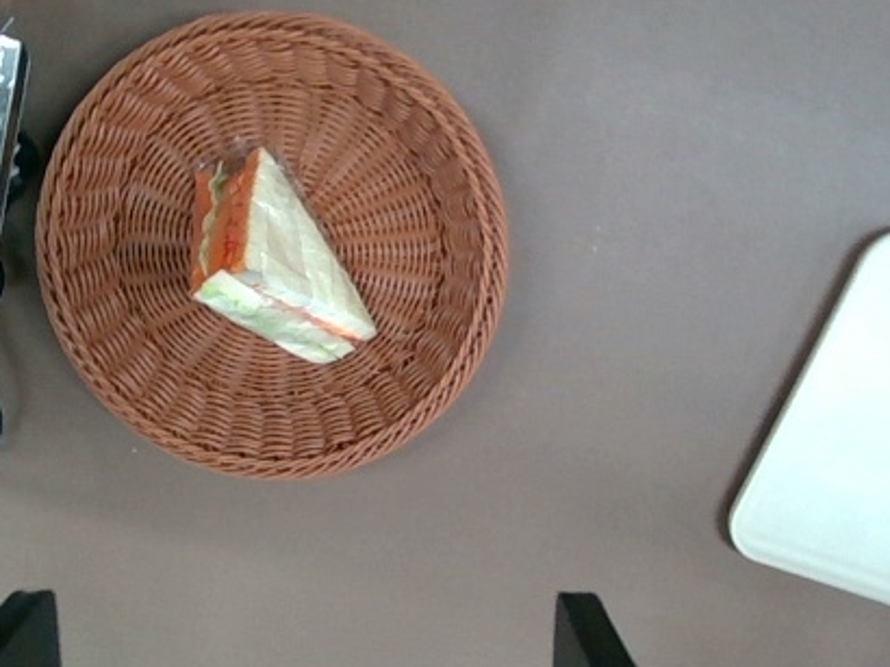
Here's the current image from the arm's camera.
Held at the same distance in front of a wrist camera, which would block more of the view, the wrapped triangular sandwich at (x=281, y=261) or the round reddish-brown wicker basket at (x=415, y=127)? the round reddish-brown wicker basket
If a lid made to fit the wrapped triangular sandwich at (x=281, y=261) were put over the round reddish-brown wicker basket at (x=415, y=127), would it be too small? yes
